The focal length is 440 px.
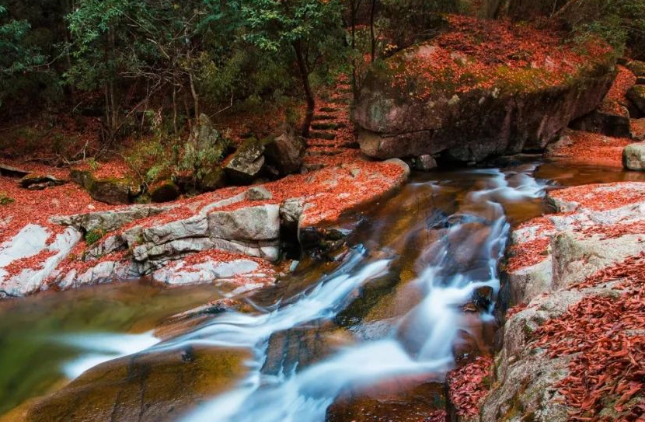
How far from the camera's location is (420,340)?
6.07 metres

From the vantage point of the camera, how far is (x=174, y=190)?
39.9 ft

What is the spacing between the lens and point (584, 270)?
14.2 feet

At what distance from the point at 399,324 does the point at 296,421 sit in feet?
6.95

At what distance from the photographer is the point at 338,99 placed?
1611cm

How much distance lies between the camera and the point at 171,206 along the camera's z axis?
1138 cm

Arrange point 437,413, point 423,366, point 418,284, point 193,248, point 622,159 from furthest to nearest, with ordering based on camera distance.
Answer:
point 622,159, point 193,248, point 418,284, point 423,366, point 437,413

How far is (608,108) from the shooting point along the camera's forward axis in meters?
16.1

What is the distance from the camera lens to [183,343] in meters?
6.90

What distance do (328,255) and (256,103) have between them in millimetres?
7648

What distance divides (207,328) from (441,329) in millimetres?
3790

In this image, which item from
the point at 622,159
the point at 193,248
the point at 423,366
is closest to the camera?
the point at 423,366

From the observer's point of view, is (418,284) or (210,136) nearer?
(418,284)

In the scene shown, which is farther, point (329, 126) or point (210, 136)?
point (329, 126)

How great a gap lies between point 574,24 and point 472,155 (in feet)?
22.0

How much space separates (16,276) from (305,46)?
925 cm

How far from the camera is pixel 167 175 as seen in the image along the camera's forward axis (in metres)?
12.3

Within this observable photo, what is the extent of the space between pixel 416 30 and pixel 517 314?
480 inches

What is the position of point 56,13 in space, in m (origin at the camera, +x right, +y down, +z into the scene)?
(-9.17, -6.79, 15.99)

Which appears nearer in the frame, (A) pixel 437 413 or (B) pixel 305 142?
(A) pixel 437 413

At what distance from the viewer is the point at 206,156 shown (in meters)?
12.2

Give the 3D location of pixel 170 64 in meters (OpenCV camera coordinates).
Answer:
(-4.50, -4.33, 13.53)

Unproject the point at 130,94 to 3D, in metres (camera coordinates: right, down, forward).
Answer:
(-6.59, -4.00, 15.71)
